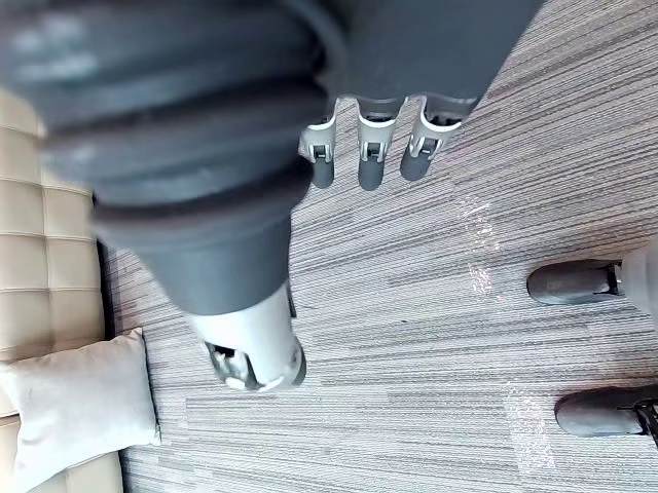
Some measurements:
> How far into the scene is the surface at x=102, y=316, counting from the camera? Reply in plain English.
The z-distance from the camera to the surface at x=102, y=316 is 124.2 cm.
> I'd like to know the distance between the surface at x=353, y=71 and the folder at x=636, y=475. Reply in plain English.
No folder in view, so I can't say.
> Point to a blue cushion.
I don't see a blue cushion.
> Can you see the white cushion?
yes
